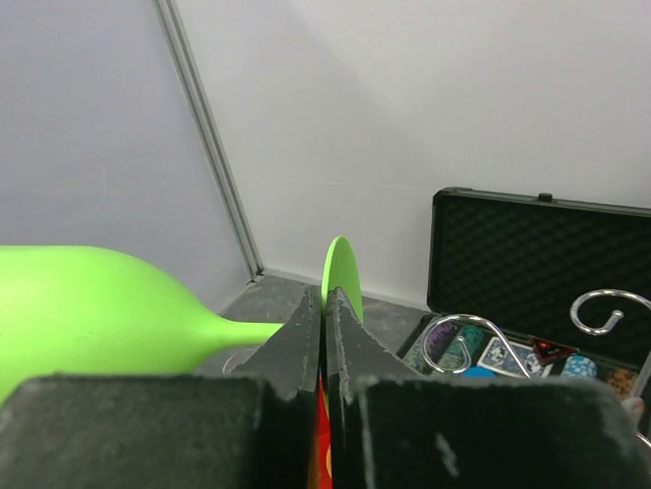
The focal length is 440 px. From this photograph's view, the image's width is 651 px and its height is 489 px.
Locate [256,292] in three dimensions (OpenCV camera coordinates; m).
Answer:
(-0.156, 0.110, 1.007)

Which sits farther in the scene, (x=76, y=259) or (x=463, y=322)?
(x=463, y=322)

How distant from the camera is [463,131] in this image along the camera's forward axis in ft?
2.140

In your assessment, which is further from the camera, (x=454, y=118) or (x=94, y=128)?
(x=94, y=128)

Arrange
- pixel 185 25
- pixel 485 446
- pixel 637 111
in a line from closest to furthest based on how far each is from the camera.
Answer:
pixel 485 446, pixel 637 111, pixel 185 25

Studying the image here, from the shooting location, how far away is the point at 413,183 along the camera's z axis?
29.44 inches

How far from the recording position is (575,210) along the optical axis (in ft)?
1.872

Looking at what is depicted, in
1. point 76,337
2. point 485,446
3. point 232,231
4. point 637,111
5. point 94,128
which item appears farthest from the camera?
point 232,231

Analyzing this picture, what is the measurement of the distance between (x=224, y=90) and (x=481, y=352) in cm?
67.3

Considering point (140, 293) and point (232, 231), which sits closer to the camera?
point (140, 293)

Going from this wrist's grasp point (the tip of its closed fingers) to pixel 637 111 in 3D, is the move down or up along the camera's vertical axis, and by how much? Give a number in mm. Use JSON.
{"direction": "up", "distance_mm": 176}

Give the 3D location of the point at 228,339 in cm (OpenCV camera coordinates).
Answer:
(-3.8, 3.7, 17.4)

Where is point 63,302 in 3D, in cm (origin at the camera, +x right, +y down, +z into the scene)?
(-9.8, 2.1, 16.4)

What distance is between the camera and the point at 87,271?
0.174 meters

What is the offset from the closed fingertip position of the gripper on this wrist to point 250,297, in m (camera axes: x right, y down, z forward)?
(-0.167, 0.103, 0.842)

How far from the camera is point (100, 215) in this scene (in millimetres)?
794

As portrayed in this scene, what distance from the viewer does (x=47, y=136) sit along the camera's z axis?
2.314 ft

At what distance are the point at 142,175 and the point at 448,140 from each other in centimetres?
56.8

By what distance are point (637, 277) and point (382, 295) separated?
0.452 meters

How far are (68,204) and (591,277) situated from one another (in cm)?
81.8

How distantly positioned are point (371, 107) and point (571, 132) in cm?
29.7

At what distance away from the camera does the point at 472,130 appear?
25.33 inches

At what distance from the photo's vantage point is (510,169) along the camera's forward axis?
64.1cm

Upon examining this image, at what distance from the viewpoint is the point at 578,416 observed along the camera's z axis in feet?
0.105

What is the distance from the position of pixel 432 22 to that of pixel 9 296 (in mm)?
603

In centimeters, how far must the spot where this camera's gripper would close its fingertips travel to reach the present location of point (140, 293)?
7.6

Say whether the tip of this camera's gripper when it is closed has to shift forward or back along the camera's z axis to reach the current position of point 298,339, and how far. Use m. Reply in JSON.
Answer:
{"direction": "back", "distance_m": 0.053}
